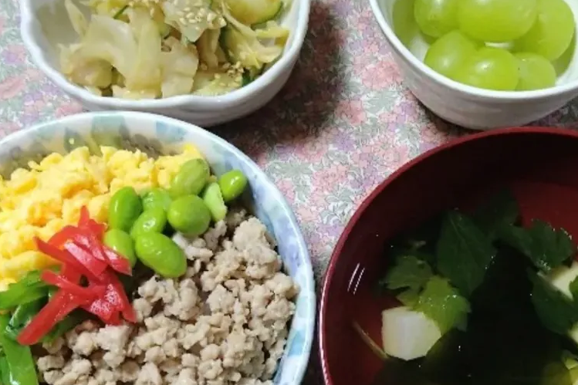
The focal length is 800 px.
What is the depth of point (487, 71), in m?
0.259
